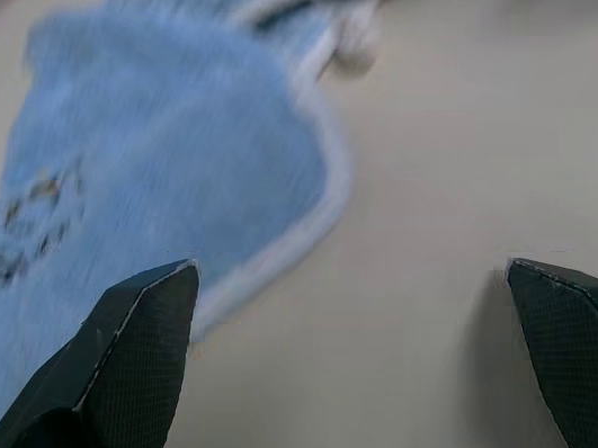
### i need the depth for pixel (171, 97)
6.0 in

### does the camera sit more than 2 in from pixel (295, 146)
yes

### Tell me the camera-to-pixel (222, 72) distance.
5.9 in

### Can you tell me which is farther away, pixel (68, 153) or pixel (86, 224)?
pixel (68, 153)

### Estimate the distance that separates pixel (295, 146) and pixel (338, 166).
0.6 in

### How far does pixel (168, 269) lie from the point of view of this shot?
3.8 in

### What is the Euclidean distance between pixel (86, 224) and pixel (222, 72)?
2.6 in

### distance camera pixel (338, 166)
5.1 in

